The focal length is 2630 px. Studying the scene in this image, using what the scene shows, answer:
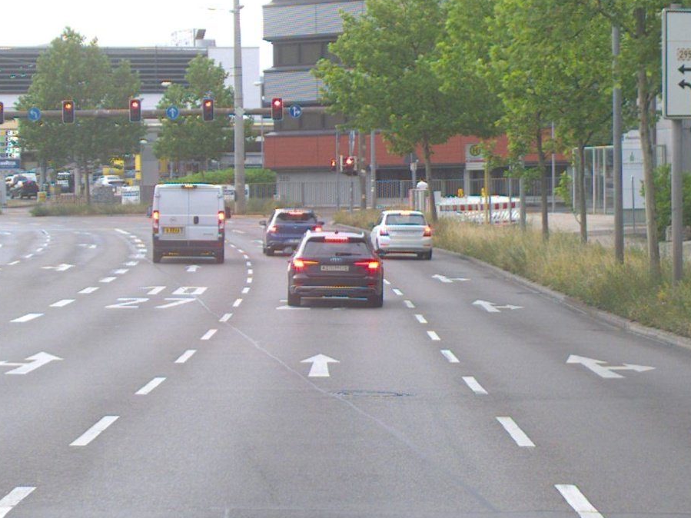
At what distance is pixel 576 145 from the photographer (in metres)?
76.2

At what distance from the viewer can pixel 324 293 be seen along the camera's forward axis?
48.4 metres

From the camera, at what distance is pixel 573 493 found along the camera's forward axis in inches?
629

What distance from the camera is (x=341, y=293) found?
159 ft

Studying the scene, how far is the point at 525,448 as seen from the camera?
19042 mm

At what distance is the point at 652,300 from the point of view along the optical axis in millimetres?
44673
